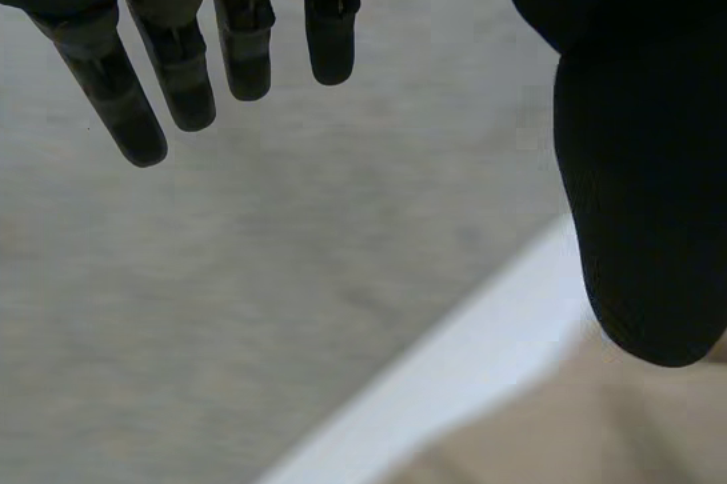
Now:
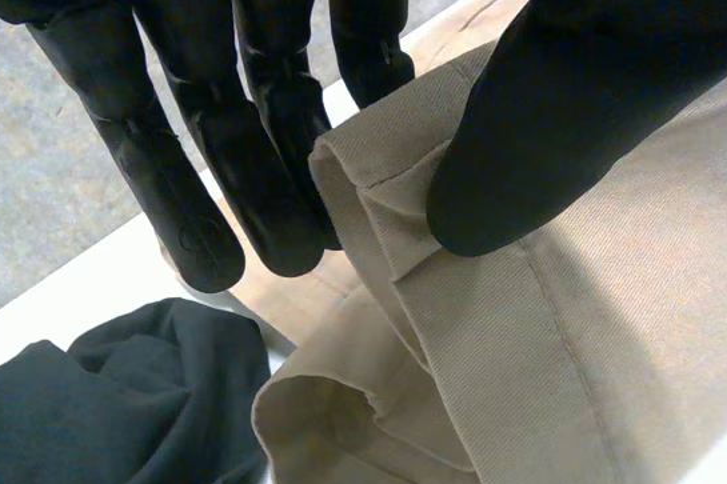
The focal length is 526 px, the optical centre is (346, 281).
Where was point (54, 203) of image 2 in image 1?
out of view
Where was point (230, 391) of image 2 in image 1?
out of view
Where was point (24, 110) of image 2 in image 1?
[126, 414]
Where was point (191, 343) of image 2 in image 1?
out of view
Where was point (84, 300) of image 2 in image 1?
out of view
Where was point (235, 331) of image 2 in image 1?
out of view
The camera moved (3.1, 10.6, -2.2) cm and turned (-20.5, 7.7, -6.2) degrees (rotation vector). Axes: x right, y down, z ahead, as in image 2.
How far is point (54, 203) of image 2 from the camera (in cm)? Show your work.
In image 1: out of view, so can't triangulate
Depth ≈ 65.1 cm
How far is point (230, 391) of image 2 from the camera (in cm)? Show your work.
In image 1: out of view, so can't triangulate
Depth ≈ 23.1 cm
